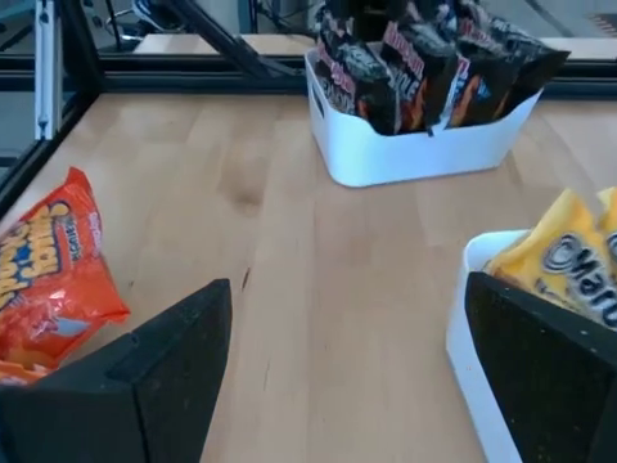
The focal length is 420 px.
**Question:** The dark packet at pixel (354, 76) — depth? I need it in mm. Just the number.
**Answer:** 335

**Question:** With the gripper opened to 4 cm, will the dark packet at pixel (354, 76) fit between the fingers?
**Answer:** no

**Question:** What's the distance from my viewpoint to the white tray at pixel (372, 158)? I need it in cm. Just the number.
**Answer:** 36.4

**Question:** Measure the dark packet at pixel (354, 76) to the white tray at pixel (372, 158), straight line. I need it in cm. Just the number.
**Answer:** 7.1

